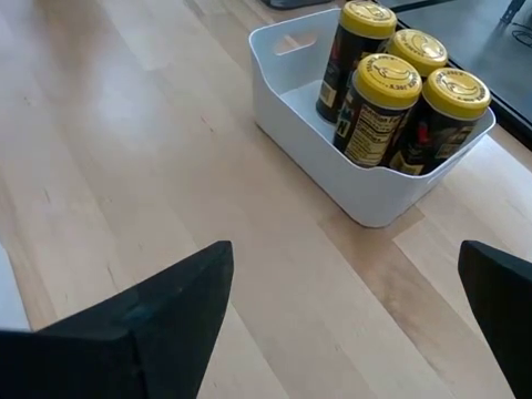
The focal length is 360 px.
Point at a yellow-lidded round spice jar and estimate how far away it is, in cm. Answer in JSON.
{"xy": [386, 89], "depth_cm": 24.6}
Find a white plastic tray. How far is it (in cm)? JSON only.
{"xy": [376, 192], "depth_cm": 27.0}
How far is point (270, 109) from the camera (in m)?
0.318
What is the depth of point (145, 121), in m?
0.330
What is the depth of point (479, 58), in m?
2.374
